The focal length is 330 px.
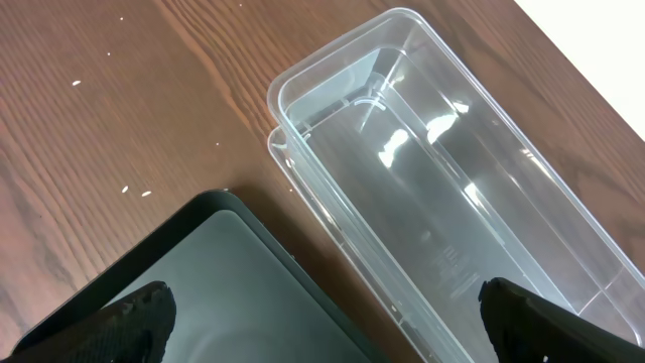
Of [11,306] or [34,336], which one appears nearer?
[34,336]

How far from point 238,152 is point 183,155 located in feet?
0.159

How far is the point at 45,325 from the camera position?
0.763 feet

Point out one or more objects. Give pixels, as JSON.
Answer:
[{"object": "clear tub", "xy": [442, 172]}]

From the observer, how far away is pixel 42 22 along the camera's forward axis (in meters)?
0.310

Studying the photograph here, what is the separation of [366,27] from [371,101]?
0.074 m

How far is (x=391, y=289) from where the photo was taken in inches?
11.09

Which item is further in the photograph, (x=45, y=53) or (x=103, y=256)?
(x=45, y=53)

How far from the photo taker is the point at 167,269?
0.270 m

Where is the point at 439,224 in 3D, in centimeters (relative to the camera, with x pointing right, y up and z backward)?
(10.9, -4.1, -31.1)

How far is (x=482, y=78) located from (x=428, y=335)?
275 millimetres

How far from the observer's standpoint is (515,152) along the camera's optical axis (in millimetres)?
331

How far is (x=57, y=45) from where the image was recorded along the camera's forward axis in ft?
1.005

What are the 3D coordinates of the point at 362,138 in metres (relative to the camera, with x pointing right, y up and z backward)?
(0.037, 0.042, -0.322)

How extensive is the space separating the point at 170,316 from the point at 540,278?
337 mm

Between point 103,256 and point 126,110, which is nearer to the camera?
point 103,256

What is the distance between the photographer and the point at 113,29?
0.318 metres

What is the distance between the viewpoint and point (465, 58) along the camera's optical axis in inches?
14.40
